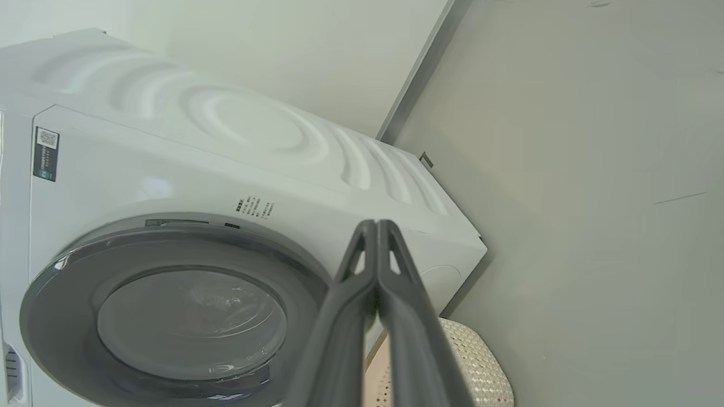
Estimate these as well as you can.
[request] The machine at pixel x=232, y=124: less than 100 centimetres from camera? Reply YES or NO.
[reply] YES
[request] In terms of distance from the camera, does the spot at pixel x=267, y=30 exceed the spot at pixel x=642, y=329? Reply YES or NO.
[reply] YES
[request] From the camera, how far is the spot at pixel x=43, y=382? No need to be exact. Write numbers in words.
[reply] Fifty-one centimetres
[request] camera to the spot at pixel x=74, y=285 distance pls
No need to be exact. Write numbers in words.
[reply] Forty-two centimetres
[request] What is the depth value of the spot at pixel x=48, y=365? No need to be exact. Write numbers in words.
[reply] Forty-four centimetres
